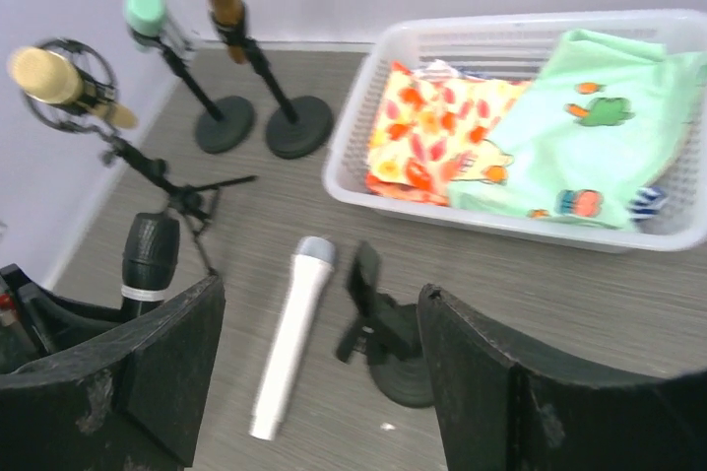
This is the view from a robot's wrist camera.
hand lateral shift for the black mic at 151,248 = Left by 14.2 cm
end effector to the brown-gold microphone at 44,74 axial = 29.3 cm
fingertip advance needed to reach the stand at 383,333 = 4.3 cm
TCP lateral offset to the brown-gold microphone at 44,74 = Left by 26.3 cm
